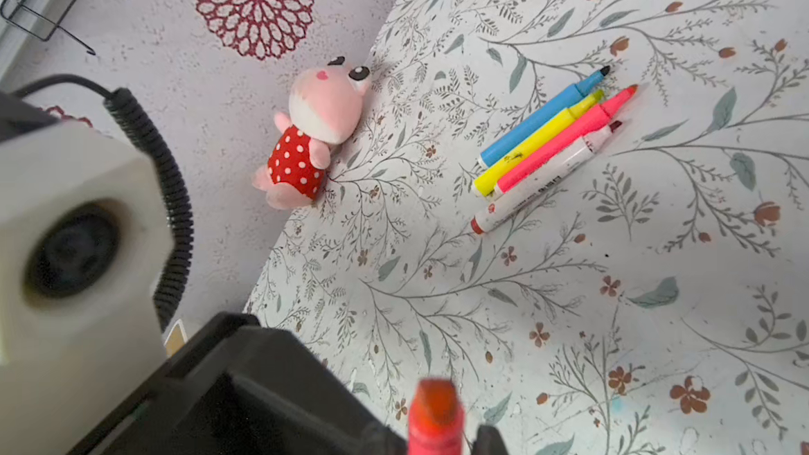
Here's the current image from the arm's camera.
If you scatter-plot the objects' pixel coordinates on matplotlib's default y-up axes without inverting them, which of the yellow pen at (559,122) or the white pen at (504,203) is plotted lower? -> The yellow pen
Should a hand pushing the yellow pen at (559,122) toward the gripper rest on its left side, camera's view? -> No
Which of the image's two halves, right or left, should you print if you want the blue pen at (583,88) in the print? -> Right
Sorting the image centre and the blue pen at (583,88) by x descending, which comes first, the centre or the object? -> The object
